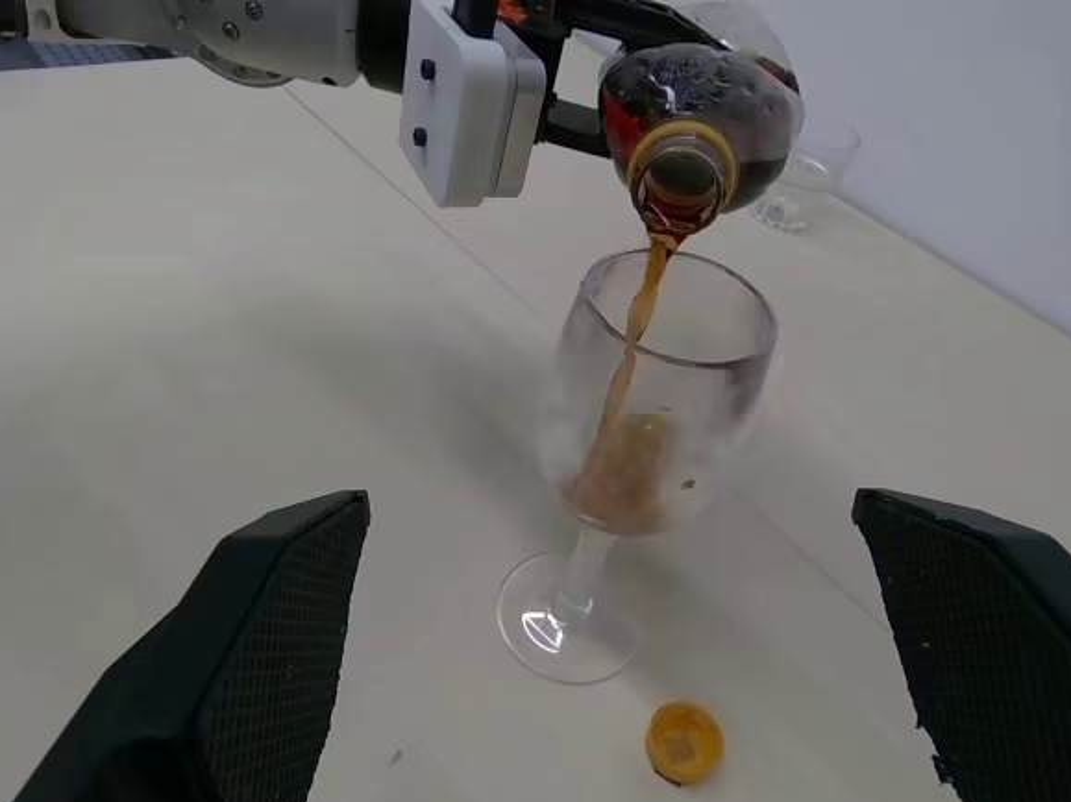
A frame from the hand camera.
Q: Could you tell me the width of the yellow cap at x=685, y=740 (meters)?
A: approximately 0.030 meters
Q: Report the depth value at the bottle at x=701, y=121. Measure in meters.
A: approximately 0.195 meters
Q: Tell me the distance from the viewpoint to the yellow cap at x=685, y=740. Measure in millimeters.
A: approximately 288 millimeters
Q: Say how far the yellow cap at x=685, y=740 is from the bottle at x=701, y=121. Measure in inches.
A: approximately 8.9 inches
